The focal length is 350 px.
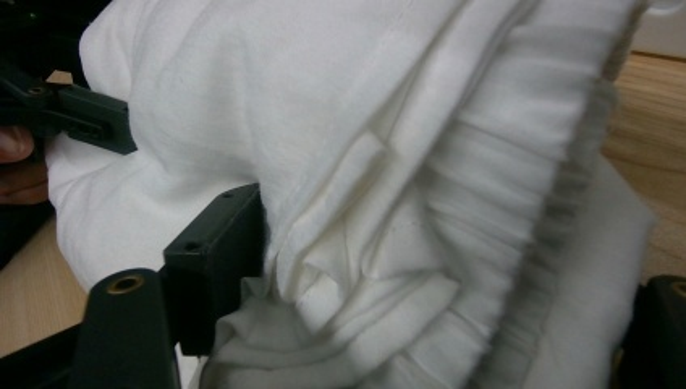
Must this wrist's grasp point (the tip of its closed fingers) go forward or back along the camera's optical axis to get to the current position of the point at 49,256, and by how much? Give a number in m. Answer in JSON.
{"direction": "forward", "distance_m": 0.104}

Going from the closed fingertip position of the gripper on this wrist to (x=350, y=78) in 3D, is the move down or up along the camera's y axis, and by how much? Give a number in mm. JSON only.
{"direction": "up", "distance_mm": 27}

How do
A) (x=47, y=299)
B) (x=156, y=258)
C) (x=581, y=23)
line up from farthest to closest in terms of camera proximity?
(x=47, y=299) → (x=156, y=258) → (x=581, y=23)

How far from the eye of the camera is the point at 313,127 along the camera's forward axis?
69 millimetres

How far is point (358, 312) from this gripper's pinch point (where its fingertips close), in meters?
0.051

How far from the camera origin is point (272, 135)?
0.078 m

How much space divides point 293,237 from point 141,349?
0.101 feet

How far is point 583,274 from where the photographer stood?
0.067 metres

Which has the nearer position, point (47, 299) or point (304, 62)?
point (304, 62)

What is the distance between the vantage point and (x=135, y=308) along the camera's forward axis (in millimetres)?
59

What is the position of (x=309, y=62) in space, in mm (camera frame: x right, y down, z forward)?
(-6, -26, 68)

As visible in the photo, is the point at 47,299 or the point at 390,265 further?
the point at 47,299

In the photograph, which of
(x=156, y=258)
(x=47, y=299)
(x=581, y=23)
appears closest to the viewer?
(x=581, y=23)

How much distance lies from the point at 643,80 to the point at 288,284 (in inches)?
4.70

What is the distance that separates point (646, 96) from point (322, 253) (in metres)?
0.108

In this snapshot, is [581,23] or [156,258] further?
[156,258]

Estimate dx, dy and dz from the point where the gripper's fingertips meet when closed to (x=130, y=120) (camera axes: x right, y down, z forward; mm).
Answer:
(-84, -33, 12)

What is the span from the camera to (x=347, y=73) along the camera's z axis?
6.3 cm

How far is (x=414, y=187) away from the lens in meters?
0.060

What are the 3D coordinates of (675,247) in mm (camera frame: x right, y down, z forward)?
(82, 13, 86)

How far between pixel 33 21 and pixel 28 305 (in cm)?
15.7

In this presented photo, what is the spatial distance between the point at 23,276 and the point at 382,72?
0.893ft

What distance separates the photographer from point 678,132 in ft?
0.314

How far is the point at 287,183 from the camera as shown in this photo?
77 millimetres

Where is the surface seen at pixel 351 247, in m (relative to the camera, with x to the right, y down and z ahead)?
(0.002, 0.010, 0.064)

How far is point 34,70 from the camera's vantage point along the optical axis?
0.629 ft

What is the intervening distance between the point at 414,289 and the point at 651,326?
0.044 metres
